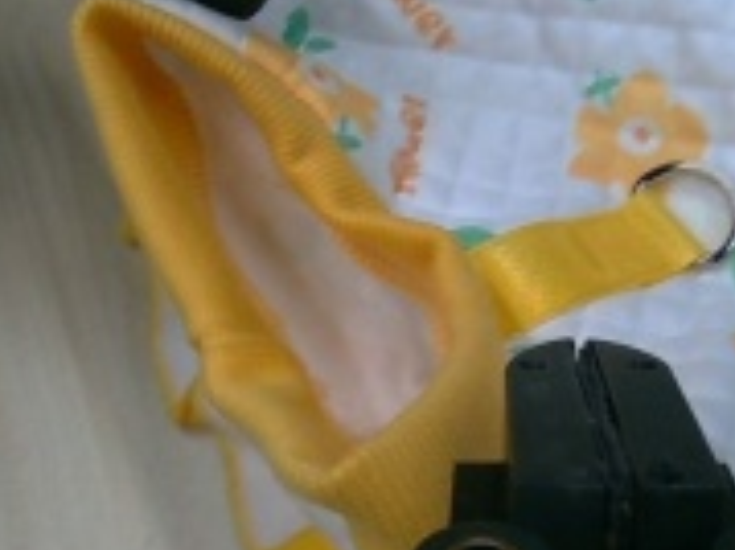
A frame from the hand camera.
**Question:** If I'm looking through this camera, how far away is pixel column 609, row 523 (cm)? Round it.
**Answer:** About 7 cm.

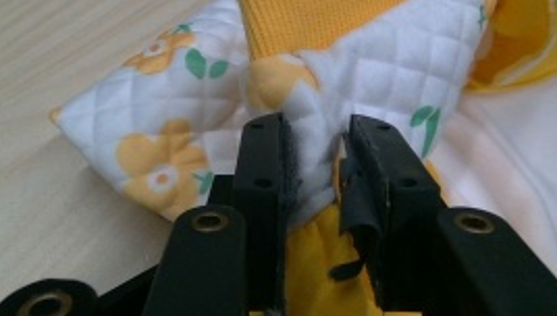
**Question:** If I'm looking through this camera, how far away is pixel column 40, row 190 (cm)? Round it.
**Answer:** About 16 cm.

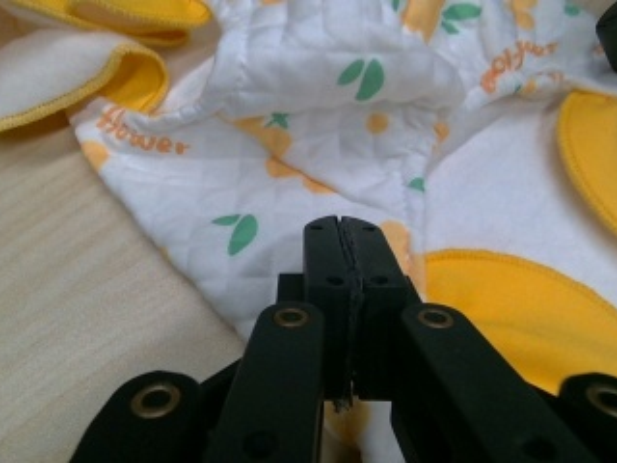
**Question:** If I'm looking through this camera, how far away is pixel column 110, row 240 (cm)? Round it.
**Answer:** About 12 cm.

